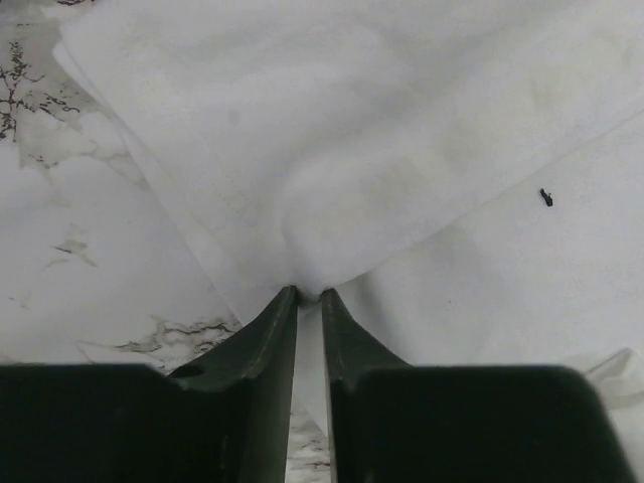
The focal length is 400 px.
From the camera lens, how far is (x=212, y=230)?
15.3cm

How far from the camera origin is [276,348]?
8.7 cm

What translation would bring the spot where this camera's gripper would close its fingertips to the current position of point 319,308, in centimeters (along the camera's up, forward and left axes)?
(-0.6, 0.9, -0.4)

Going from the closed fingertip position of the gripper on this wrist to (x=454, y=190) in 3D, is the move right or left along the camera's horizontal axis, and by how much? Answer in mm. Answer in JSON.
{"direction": "right", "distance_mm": 51}

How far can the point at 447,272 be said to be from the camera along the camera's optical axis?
15.0 cm

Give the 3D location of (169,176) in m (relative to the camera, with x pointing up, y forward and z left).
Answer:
(0.026, 0.148, 0.058)

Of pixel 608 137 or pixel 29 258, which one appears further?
pixel 29 258

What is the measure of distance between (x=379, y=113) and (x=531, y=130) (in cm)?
5.1

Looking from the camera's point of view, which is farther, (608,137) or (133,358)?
(133,358)

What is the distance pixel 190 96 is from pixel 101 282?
3.48 inches

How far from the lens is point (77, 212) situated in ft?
0.513

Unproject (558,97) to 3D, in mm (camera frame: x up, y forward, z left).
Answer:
(48, 126, -76)

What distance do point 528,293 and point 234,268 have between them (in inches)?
4.51

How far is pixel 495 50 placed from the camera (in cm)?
12.3

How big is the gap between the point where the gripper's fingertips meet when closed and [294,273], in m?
0.011

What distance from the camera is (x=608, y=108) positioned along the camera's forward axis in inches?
4.94

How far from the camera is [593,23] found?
0.118m

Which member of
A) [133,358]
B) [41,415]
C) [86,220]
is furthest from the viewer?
[133,358]

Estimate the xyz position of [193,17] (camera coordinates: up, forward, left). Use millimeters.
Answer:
(75, 128, 43)

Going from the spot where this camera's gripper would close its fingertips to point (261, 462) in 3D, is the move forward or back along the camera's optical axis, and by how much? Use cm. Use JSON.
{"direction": "back", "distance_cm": 8.0}

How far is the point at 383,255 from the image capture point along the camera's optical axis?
5.78 inches

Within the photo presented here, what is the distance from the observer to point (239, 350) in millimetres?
85

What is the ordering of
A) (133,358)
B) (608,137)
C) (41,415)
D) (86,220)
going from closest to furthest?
1. (41,415)
2. (608,137)
3. (86,220)
4. (133,358)

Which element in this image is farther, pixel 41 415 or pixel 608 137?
pixel 608 137

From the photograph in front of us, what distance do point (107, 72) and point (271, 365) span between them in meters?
0.122

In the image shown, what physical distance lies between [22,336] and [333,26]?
7.48 inches
